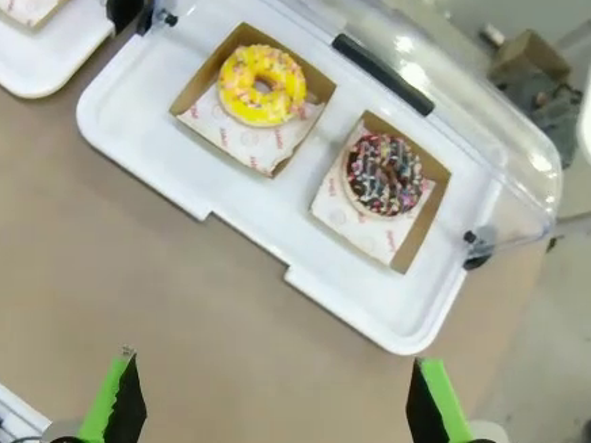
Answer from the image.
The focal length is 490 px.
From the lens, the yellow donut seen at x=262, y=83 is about 52.2 cm away.
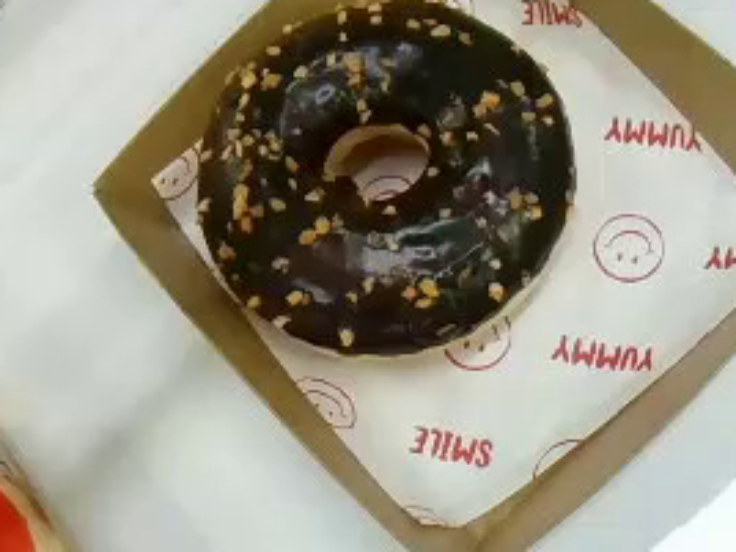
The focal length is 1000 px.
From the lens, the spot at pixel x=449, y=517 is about 23.7 cm away.
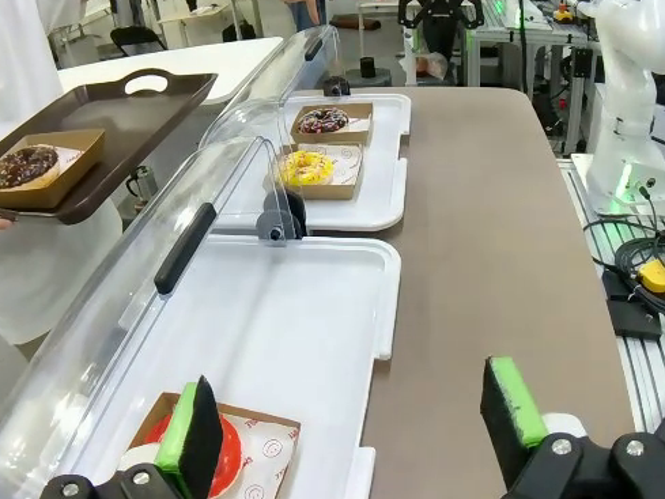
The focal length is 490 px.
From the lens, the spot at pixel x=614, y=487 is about 8.4 cm away.
